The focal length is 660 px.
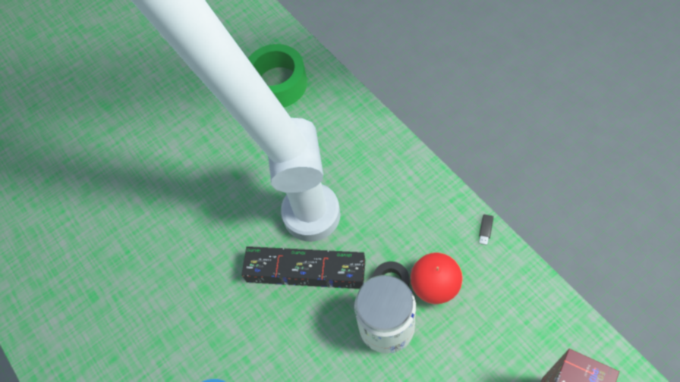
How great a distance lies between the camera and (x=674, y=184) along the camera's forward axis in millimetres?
1881

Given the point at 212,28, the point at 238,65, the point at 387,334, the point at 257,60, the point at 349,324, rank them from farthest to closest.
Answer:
the point at 257,60 → the point at 349,324 → the point at 387,334 → the point at 238,65 → the point at 212,28

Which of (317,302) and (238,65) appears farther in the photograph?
(317,302)

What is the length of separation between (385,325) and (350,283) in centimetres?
14.2

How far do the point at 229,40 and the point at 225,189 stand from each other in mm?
472

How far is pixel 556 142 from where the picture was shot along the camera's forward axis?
6.486ft

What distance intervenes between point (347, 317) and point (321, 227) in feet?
0.47

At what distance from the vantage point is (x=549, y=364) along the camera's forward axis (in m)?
0.94

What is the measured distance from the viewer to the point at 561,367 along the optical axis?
769 millimetres

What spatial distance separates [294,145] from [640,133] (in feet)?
4.85

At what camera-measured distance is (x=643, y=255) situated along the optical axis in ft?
5.89

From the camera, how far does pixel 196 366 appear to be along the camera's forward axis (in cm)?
98.1

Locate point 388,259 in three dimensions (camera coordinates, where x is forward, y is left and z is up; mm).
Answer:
(1031, -75, -107)

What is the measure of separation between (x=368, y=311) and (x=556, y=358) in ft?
0.96

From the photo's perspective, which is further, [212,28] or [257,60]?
[257,60]

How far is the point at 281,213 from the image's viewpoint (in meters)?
1.05

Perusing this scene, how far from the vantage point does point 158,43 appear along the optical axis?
1.27 m

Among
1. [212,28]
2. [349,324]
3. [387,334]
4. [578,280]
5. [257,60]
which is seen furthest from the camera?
[578,280]

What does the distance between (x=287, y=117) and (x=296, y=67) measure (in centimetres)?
36.8

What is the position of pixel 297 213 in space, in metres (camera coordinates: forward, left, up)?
(1.011, 0.065, -0.034)

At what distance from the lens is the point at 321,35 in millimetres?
2245

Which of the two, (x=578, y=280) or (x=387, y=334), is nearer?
(x=387, y=334)

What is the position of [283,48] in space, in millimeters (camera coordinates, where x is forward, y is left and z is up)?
(1180, 101, 256)
